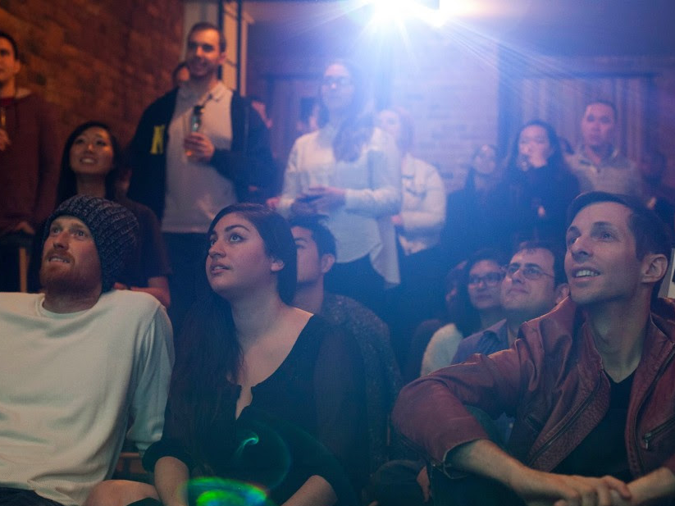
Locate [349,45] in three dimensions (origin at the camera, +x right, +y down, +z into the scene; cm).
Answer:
(13, -218, 954)

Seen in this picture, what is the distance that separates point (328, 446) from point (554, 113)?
297 inches

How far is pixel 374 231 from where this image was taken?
4281 millimetres

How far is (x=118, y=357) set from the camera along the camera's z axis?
9.09 feet

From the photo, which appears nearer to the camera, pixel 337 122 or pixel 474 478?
pixel 474 478

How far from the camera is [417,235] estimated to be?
520 cm

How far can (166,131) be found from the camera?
450 cm

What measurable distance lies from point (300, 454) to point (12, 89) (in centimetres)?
320

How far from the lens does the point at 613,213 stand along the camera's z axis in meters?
2.48

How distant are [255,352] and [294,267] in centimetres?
31

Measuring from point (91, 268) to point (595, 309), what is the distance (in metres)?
1.53

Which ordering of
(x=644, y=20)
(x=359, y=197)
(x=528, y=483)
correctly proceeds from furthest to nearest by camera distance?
(x=644, y=20) → (x=359, y=197) → (x=528, y=483)

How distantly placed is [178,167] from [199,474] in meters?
2.14

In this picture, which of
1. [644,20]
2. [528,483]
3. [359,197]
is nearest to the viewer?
[528,483]

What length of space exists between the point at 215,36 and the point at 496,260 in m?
1.75

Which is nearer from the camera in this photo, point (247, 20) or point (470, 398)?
point (470, 398)

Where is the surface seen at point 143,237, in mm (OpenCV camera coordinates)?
(-832, -67, 3865)

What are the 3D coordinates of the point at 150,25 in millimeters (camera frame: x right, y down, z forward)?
(-1582, -1922, 7640)

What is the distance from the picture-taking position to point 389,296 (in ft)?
14.7

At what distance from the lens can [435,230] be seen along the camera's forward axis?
5.22 m

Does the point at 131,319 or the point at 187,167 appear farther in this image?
the point at 187,167

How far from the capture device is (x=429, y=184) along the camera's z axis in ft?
17.6

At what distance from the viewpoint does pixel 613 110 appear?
4948 millimetres
